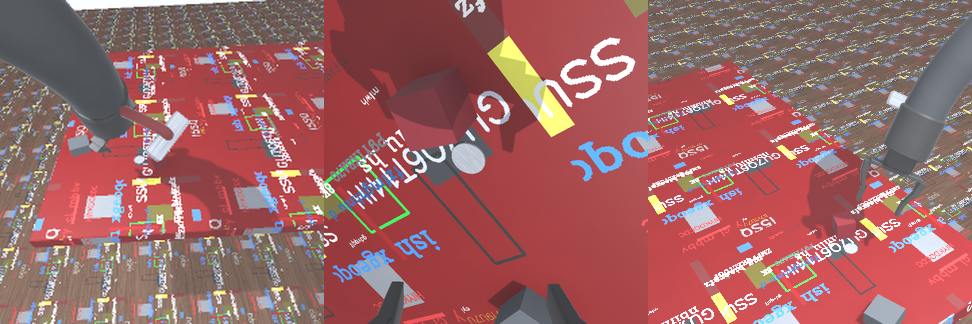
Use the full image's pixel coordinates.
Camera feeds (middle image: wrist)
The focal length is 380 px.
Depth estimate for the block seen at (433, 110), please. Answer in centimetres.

20.1 centimetres.

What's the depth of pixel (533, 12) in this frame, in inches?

7.5 inches.

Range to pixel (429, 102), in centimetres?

19.9 centimetres.

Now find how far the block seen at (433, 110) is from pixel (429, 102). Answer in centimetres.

0.5 centimetres.

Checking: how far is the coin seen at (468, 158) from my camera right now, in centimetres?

25.1 centimetres.

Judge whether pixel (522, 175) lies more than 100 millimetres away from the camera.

Yep.

